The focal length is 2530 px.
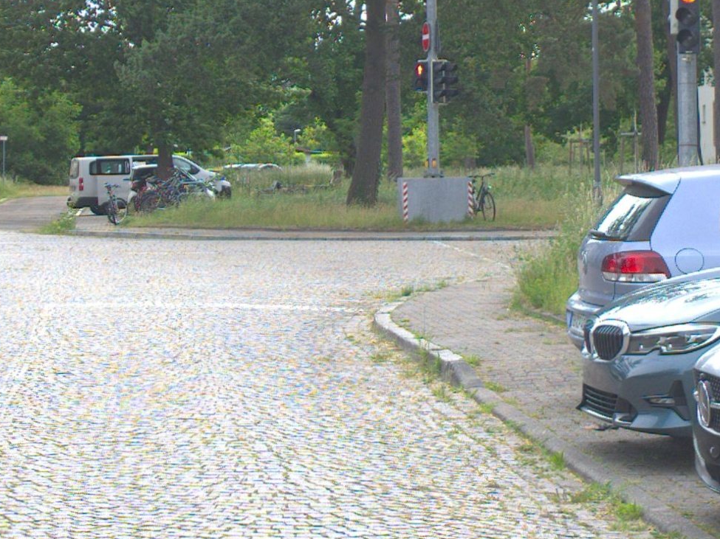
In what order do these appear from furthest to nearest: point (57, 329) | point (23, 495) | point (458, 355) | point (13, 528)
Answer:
1. point (57, 329)
2. point (458, 355)
3. point (23, 495)
4. point (13, 528)

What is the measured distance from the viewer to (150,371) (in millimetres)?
18346

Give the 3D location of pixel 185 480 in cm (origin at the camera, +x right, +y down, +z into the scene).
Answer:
(-83, 101, 1212)

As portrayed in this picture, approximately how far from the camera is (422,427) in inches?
590

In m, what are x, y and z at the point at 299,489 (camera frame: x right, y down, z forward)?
(-0.28, 1.03, 11.87)

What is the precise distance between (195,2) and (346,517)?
58.5 meters

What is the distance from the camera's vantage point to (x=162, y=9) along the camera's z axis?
69.1m

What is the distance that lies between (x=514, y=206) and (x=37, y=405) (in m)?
43.4

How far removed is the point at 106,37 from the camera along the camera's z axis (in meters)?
70.8

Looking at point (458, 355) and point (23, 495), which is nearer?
point (23, 495)

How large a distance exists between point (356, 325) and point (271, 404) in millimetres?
8846

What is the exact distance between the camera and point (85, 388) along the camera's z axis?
17.1 metres

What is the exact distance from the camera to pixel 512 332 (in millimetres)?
21451

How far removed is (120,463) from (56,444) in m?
0.93

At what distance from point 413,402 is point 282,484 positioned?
15.2 ft

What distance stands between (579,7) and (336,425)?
4018 centimetres

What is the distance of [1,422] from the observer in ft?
48.8

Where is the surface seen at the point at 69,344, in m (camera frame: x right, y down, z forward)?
(-2.45, 0.63, 21.31)

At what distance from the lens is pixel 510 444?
46.9ft

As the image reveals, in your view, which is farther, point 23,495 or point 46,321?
point 46,321

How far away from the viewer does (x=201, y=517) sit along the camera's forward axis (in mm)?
10856

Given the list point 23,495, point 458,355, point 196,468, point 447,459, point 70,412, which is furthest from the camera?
point 458,355
